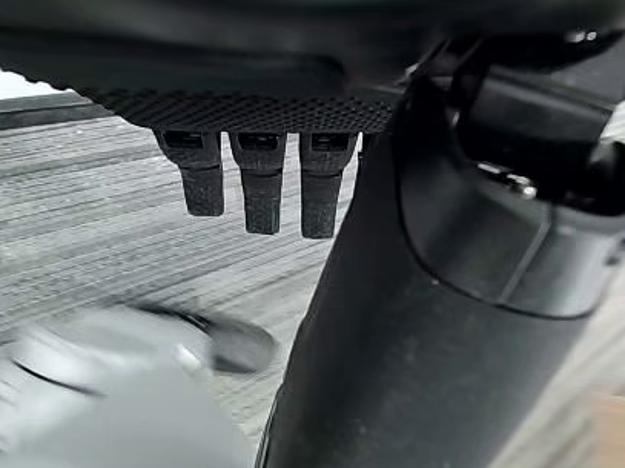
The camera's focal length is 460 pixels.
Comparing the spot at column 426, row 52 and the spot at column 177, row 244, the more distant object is the spot at column 177, row 244.
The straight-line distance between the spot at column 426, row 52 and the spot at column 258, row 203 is 0.13 m.
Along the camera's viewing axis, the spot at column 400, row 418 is 0.06 m out.
